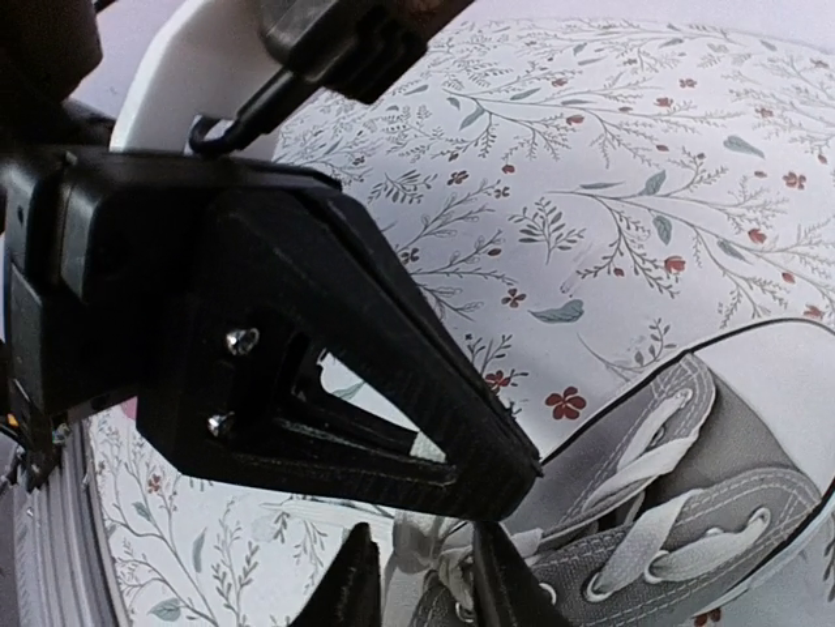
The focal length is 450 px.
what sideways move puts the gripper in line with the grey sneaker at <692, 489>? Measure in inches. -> It's 2.9 in to the right.
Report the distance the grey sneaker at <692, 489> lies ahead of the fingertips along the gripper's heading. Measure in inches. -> The grey sneaker at <692, 489> is 0.2 in ahead.
